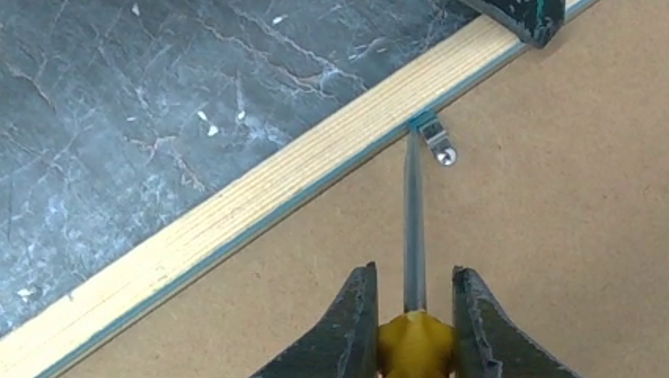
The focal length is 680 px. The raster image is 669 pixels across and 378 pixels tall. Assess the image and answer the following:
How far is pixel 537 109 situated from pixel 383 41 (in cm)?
5.7

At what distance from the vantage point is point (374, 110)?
0.210 meters

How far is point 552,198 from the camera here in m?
0.216

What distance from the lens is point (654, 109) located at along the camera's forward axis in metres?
0.221

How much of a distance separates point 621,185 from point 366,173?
0.085m

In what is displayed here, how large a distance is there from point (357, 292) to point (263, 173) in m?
0.091

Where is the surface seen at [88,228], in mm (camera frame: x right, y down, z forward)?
(-75, 12, 222)

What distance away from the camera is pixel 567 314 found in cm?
21.0

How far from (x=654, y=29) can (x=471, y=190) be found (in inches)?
3.46

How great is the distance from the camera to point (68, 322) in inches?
7.90

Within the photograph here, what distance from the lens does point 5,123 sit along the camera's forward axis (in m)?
0.226

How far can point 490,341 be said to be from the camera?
0.097 meters

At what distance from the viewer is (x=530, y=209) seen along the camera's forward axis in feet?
0.706

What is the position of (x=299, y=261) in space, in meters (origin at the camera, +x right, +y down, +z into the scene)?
(-0.010, 0.022, 0.214)

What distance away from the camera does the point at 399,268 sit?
21.3 cm

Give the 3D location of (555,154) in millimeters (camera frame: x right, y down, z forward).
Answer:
(73, -12, 218)

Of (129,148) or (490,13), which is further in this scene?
(129,148)

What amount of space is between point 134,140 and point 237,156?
3.2 centimetres

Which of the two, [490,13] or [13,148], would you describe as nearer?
[490,13]

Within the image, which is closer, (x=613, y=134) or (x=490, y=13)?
(x=490, y=13)

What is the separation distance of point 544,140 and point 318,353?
0.485 feet
